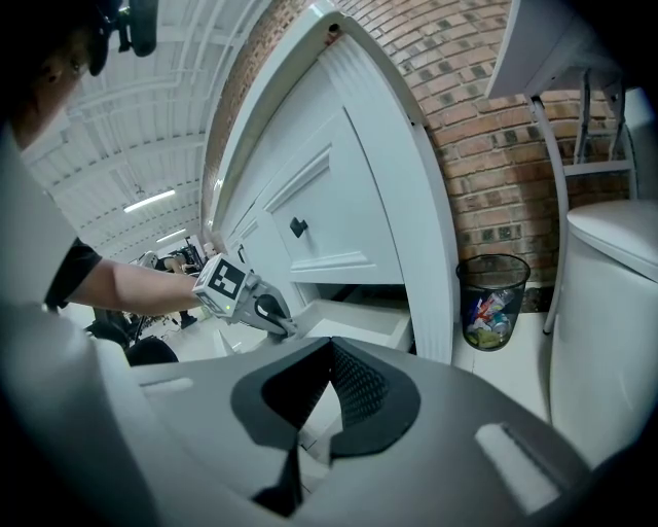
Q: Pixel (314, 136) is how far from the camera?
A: I'd say 16.6 centimetres.
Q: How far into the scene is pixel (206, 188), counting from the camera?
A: Approximately 247.7 centimetres.
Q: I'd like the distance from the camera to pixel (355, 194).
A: Approximately 17.2 centimetres.
